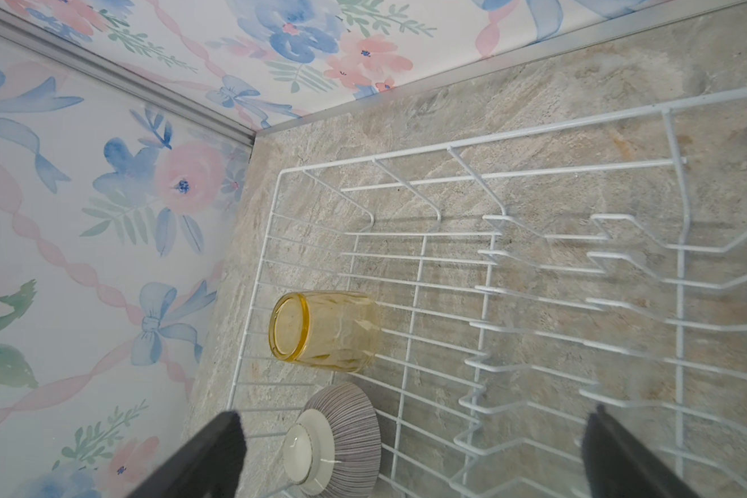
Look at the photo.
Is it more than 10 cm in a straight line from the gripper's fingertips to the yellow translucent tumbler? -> yep
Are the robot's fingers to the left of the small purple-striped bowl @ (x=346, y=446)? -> nope
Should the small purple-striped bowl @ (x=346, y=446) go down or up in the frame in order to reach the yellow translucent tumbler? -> up
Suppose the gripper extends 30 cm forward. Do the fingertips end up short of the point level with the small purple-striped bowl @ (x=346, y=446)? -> nope
